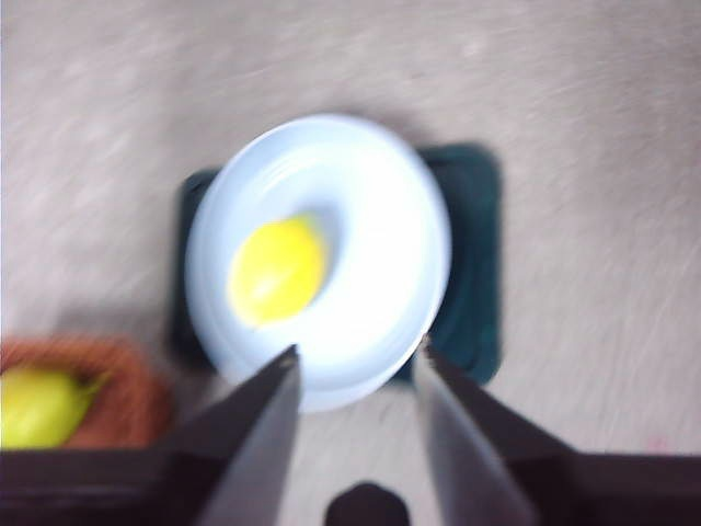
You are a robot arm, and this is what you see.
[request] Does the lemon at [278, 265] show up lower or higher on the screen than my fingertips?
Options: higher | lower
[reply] higher
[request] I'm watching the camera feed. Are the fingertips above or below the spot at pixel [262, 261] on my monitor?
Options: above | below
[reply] below
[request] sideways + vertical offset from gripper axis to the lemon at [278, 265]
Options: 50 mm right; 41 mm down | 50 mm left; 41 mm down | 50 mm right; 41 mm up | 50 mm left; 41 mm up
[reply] 50 mm left; 41 mm down
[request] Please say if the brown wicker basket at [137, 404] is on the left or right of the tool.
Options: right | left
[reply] left
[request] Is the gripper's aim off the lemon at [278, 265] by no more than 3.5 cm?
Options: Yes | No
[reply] No
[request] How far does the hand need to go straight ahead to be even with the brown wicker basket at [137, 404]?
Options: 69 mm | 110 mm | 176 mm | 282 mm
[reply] 176 mm
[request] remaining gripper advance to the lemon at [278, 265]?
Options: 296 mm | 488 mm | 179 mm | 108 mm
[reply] 179 mm
